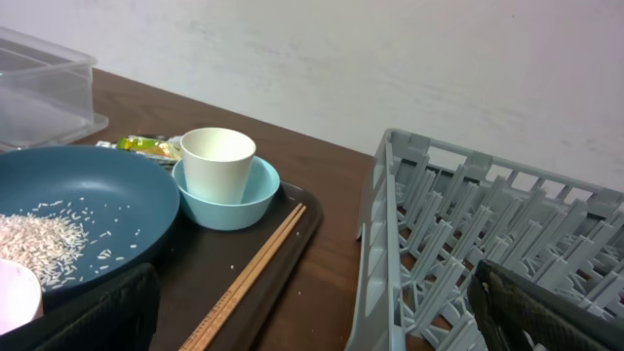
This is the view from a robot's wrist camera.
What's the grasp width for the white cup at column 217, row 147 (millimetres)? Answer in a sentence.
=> I'd put it at 65 mm.
